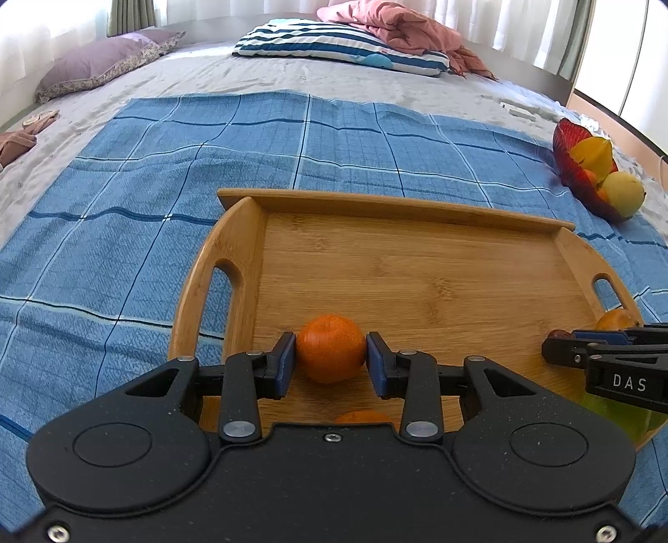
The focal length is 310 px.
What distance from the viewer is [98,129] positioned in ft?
1.322

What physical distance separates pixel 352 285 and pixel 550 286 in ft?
0.614

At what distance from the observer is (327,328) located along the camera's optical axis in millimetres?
145

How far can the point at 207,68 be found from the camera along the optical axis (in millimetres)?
696

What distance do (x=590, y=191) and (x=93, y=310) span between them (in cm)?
63.3

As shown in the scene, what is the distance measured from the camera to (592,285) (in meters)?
0.232

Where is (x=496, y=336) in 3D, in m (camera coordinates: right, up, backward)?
(0.116, -0.052, -0.196)

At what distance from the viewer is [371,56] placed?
2.646 ft

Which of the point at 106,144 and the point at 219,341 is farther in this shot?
the point at 106,144

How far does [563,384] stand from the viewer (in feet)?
0.558

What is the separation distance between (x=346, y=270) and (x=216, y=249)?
92 millimetres

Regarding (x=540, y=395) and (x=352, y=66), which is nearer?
(x=540, y=395)

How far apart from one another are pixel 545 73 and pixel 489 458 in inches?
79.61

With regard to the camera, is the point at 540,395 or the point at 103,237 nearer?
the point at 540,395

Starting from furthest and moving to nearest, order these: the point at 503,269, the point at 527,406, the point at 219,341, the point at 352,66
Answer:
the point at 352,66 > the point at 503,269 > the point at 219,341 > the point at 527,406

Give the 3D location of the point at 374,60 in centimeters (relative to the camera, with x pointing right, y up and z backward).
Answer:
(12.7, 62.7, -81.2)

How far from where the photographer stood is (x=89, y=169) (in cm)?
28.4

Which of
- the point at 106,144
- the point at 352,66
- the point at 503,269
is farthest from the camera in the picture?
the point at 352,66

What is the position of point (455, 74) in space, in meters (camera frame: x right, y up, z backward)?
(0.478, 0.735, -0.985)

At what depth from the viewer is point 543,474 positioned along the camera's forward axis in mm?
38

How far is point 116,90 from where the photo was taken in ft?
1.914

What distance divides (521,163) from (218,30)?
146.4 cm

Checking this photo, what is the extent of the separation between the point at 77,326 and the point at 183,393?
0.168 meters
